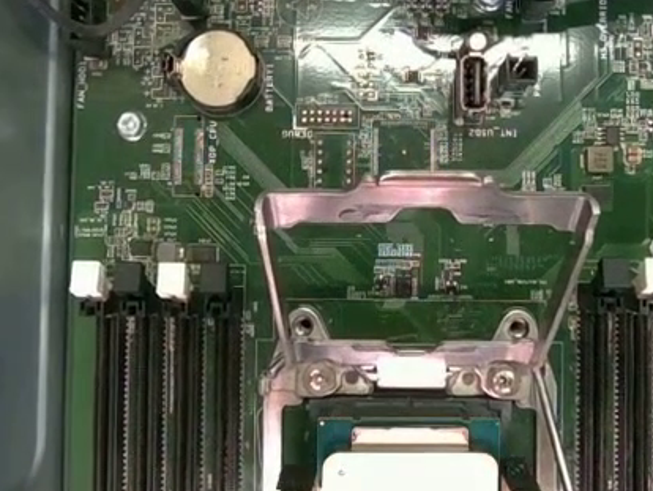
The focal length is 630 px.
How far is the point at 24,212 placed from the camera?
0.508 feet

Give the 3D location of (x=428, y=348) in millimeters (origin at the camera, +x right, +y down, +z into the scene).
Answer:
(26, 26, 161)

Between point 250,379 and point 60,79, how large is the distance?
3.63 inches

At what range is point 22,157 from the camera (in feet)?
0.504

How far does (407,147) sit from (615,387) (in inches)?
3.21

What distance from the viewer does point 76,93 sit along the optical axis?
0.560 feet

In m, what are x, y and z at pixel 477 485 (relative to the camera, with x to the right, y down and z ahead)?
(0.035, 0.055, 0.144)

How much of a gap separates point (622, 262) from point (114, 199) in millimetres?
129

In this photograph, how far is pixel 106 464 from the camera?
0.545ft

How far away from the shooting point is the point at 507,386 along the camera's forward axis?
0.518 ft

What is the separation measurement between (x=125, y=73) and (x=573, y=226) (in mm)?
125

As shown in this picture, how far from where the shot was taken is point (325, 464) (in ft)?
0.489

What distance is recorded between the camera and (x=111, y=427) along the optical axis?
0.543ft

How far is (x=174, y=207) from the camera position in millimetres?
168

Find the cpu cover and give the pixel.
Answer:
[429,193]

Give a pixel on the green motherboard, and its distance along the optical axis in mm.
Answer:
(344, 51), 165 mm
